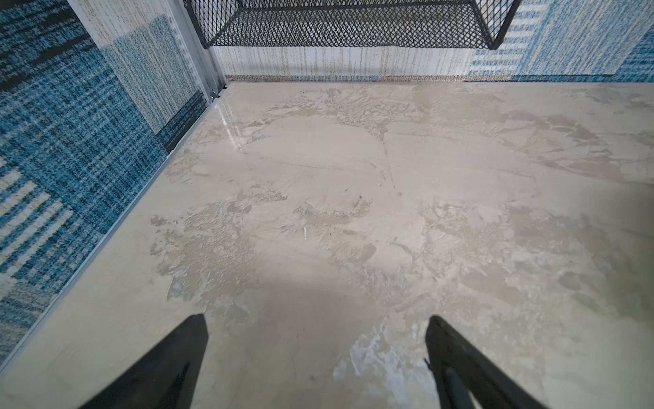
Find the distance between point (373, 200) and point (298, 302). In millimeters, please.
The distance is about 111 mm.
What is the distance between the camera and point (428, 264), in millimeters?
180 mm, roughly.
Estimate the camera's range to point (373, 218). In millimeters, please.
About 210 mm.
Guess how far point (146, 244) is from the lens. In millimeters, please.
About 213 mm from the camera.
how far away is point (289, 391) from the camera in this shot
In millimeters, please.
I'd estimate 140 mm.
